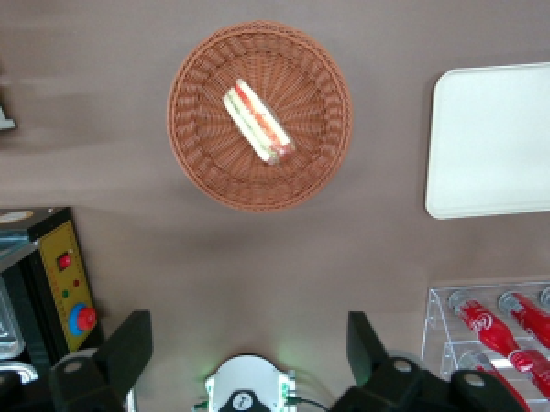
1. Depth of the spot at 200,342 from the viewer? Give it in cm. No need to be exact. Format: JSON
{"value_cm": 72}
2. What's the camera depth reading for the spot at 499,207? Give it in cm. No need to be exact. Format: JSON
{"value_cm": 63}
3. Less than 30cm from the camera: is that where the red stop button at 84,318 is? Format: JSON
{"value": false}
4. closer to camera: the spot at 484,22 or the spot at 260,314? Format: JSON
{"value": "spot at 484,22"}
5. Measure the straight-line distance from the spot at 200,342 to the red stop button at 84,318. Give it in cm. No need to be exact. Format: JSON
{"value_cm": 23}
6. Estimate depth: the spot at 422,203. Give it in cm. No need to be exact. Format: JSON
{"value_cm": 63}
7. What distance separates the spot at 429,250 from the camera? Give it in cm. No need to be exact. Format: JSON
{"value_cm": 66}
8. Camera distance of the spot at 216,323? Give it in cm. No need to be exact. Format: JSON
{"value_cm": 71}
